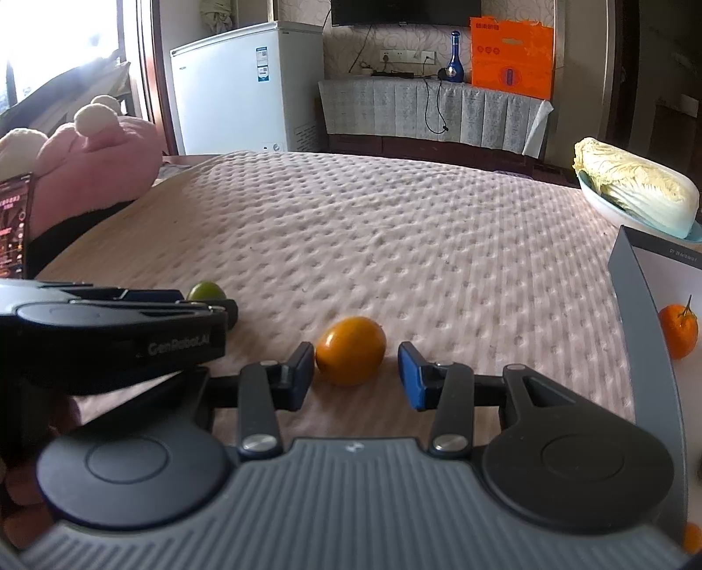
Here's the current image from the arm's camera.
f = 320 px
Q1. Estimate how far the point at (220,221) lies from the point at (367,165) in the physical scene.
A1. Approximately 21.3 centimetres.

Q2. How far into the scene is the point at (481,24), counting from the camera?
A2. Approximately 112.6 centimetres.

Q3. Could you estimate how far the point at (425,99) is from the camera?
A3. Approximately 146.9 centimetres.

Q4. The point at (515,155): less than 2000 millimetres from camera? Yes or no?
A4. Yes.

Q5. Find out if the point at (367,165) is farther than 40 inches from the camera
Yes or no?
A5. No.

